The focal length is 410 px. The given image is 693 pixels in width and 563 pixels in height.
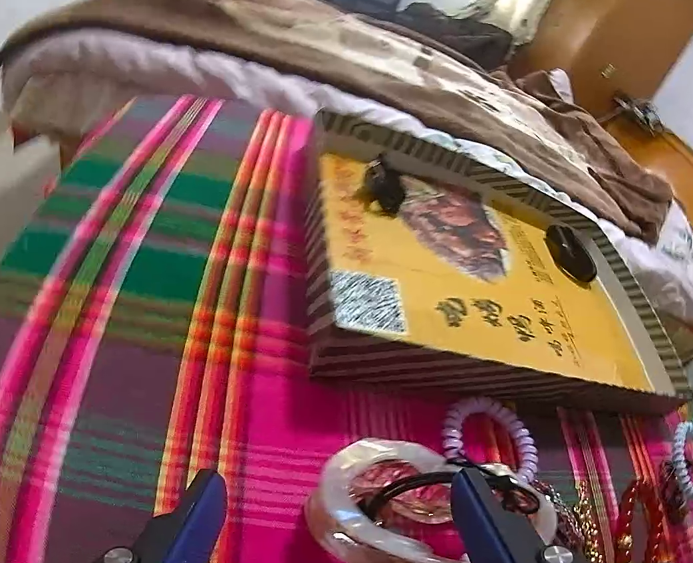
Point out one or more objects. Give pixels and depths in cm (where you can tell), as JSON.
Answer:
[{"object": "plaid cloth", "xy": [114, 300], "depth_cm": 16.2}, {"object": "pearly bangle", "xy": [386, 520]}, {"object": "lilac coil", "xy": [487, 433], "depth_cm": 18.3}]

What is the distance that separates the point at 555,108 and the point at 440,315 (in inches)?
74.97

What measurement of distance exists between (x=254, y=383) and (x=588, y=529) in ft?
0.615

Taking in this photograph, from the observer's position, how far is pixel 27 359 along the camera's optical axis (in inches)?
4.97

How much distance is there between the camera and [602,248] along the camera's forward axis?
0.386m

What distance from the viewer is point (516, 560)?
6.3 cm

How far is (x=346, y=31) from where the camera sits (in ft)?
3.096

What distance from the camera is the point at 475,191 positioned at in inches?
14.64

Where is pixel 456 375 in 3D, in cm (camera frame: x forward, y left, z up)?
(17.5, -5.0, -4.1)

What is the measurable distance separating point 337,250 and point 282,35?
0.741 m

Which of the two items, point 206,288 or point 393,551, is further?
point 206,288

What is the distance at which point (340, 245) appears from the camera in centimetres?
23.8

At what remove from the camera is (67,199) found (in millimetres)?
196

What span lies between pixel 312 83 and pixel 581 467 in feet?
2.046

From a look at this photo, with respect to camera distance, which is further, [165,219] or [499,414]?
[165,219]

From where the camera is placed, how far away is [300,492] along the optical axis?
13.3cm

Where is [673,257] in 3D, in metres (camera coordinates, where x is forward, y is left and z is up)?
(0.951, -0.980, 0.135)

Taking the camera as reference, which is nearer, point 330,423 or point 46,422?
point 46,422
